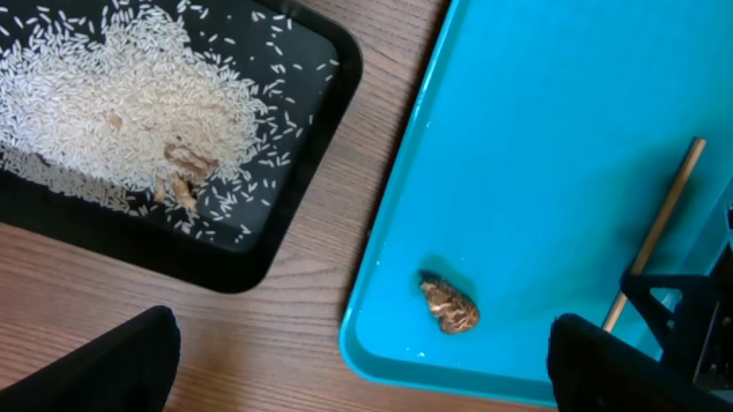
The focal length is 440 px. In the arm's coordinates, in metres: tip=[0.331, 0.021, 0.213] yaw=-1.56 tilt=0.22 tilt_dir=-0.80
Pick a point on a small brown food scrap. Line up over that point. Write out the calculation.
Small brown food scrap: at (452, 308)
Spot straight below the gripper: (313, 131)
Gap right in the picture ≈ 0.100 m
Gap up in the picture ≈ -0.134 m
Picture right, in the arm's axes = (cos(yaw), sin(yaw)) = (cos(-1.56), sin(-1.56)) = (0.011, -1.000)
Picture up, in the arm's axes = (-sin(yaw), cos(yaw)) = (1.000, 0.011)
Move = gap right × picture right + gap up × picture up = 0.100 × (0.011, -1.000) + (-0.134) × (1.000, 0.011) = (-0.133, -0.101) m
Goal = tip + move = (0.331, 0.021) + (-0.133, -0.101) = (0.198, -0.080) m
Length of the move = √((-0.133)² + (-0.101)²) = 0.167 m
Lined up before the move (within 0.02 m)? 0.167 ≥ 0.02, so no
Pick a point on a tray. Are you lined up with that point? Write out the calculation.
Tray: at (614, 53)
Spot straight below the gripper: (313, 131)
Gap right in the picture ≈ 0.219 m
Gap up in the picture ≈ 0.052 m
Picture right, in the arm's axes = (cos(yaw), sin(yaw)) = (cos(-1.56), sin(-1.56)) = (0.011, -1.000)
Picture up, in the arm's axes = (-sin(yaw), cos(yaw)) = (1.000, 0.011)
Move = gap right × picture right + gap up × picture up = 0.219 × (0.011, -1.000) + 0.052 × (1.000, 0.011) = (0.054, -0.218) m
Goal = tip + move = (0.331, 0.021) + (0.054, -0.218) = (0.385, -0.197) m
Length of the move = √(0.054² + (-0.218)²) = 0.225 m
Lined up (within 0.02 m)? 0.225 ≥ 0.02, so no
